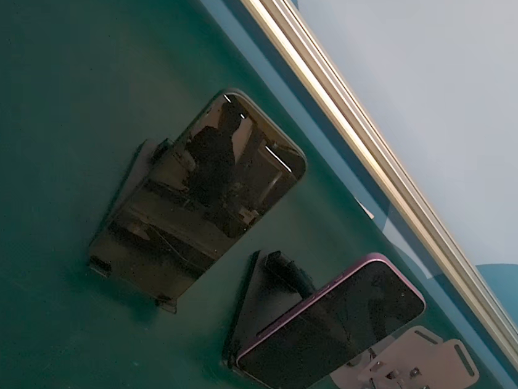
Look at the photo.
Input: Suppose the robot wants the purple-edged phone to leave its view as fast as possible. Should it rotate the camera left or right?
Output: left
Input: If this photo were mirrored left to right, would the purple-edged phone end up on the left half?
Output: yes
